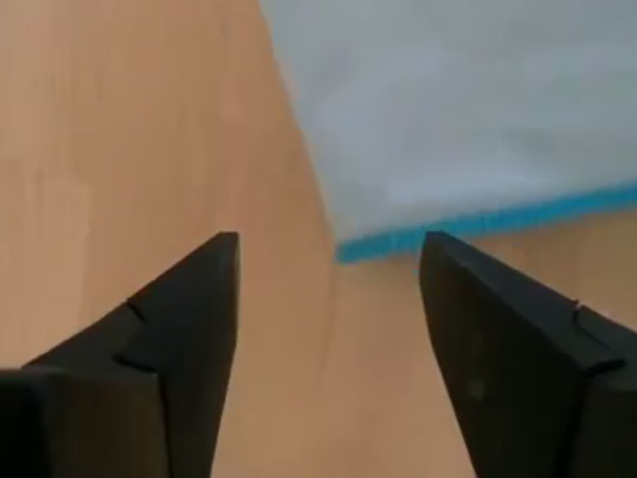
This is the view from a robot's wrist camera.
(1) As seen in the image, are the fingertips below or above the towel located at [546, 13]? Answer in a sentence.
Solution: In the image, the fingertips are below the towel located at [546, 13].
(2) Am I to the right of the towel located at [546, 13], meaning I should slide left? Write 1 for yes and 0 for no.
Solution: 0
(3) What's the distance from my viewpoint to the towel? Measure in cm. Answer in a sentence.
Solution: Relative to the camera, the towel sits at a depth of 14.3 centimeters.
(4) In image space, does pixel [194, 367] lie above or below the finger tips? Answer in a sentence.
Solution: In the picture, pixel [194, 367] is below the finger tips.
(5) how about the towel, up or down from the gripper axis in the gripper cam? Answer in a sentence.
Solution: In the wrist camera frame, the gripper points at the towel by going up.
